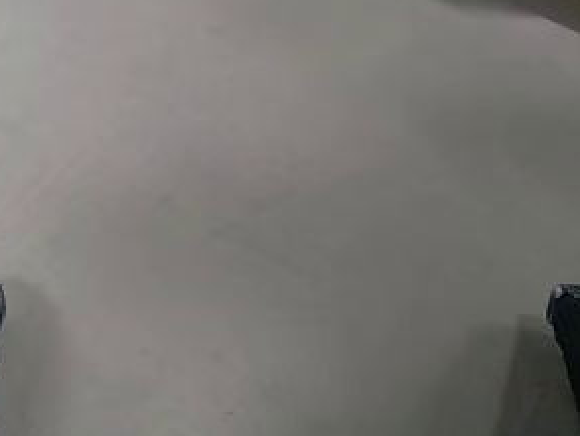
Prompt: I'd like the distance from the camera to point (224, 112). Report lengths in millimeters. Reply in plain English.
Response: It's roughly 127mm from the lens.

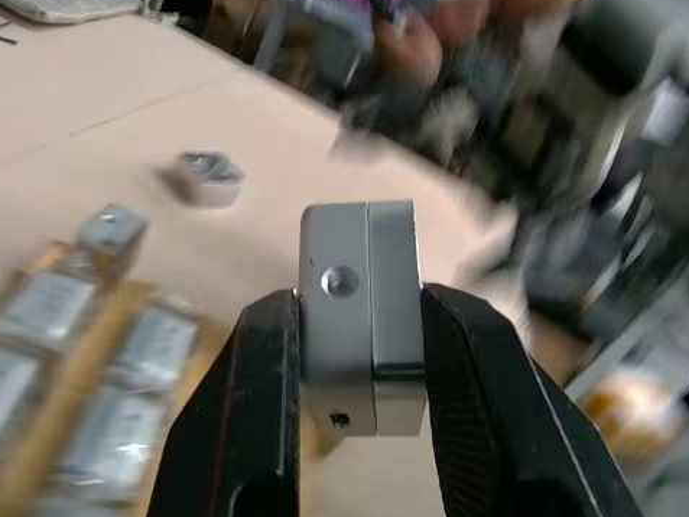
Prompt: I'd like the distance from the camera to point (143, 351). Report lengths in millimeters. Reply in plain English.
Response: It's roughly 210mm from the lens.

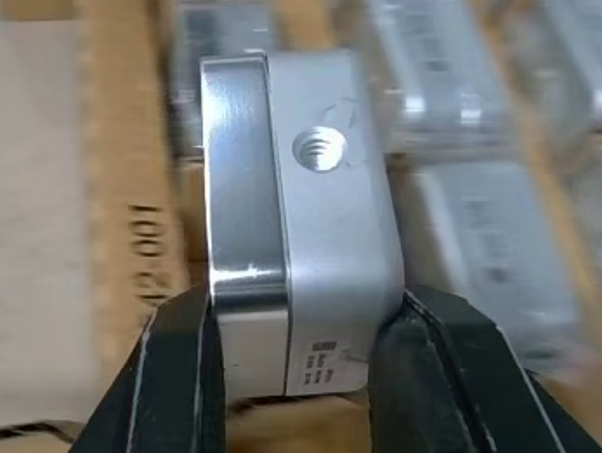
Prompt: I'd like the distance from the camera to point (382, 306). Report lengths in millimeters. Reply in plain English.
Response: It's roughly 85mm from the lens.

